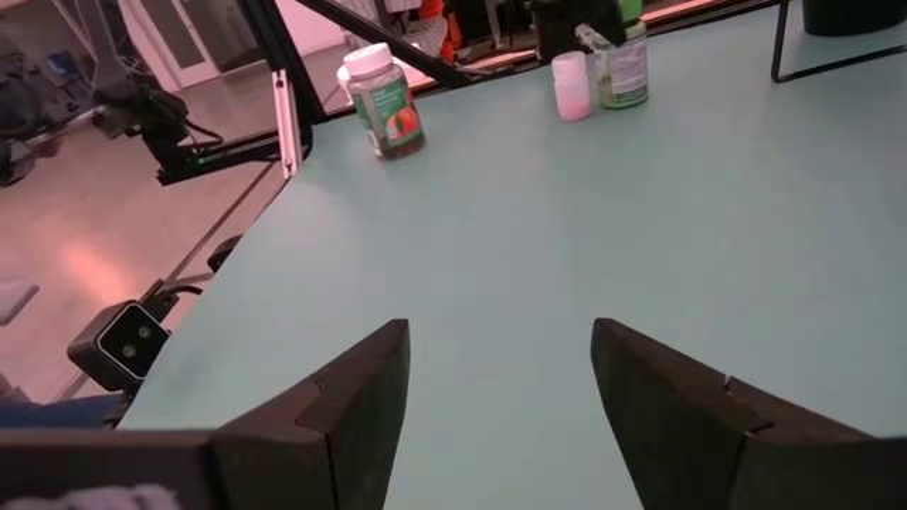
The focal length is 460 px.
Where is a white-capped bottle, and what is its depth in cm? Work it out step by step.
Position in the image: (383, 82)
Edges: (357, 49), (410, 152)
Size in pixels = √((410 − 357)² + (152 − 49)²) = 116 px
Real size ≈ 11.9 cm
Distance = focal length × real size / size in pixels = 460 × 11.9 / 116 = 47.2 cm
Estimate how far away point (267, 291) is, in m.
0.373
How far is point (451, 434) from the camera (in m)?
0.223
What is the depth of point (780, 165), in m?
0.318
